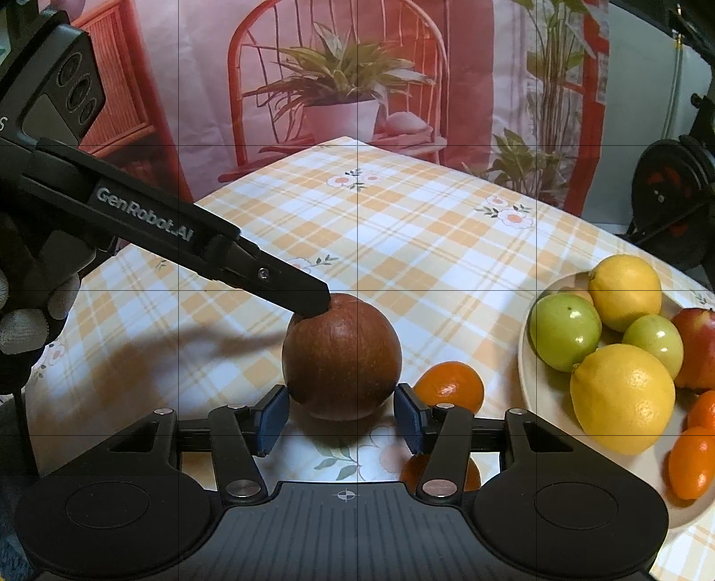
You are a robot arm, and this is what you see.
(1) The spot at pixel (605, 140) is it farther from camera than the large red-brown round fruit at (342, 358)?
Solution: Yes
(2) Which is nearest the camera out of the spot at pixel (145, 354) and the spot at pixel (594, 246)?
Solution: The spot at pixel (145, 354)
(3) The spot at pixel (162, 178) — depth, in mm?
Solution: 537 millimetres
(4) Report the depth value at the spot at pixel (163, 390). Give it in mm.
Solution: 204 millimetres
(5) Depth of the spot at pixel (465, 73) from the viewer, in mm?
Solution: 499 millimetres
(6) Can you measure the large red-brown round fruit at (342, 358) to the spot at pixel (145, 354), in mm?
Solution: 189 millimetres
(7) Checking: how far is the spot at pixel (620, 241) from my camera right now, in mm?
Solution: 270 millimetres
